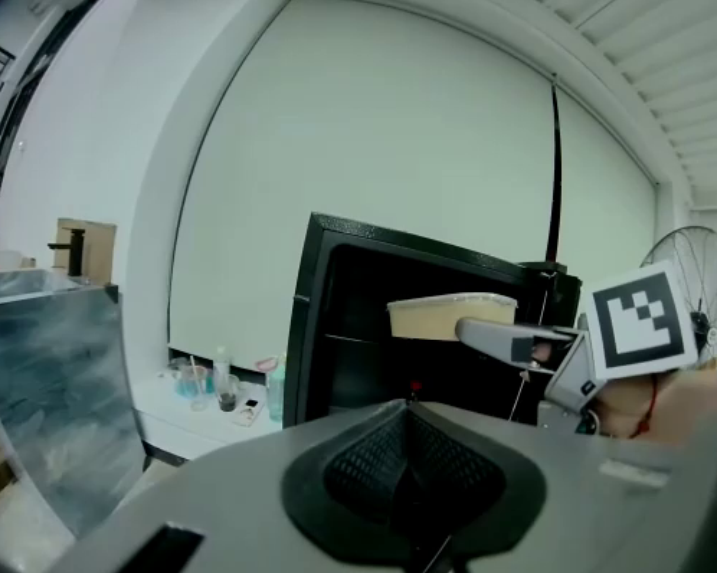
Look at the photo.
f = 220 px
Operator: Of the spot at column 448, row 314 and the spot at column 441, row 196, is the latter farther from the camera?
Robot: Yep
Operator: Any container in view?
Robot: Yep
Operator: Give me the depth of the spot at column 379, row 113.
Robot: 80.3 cm
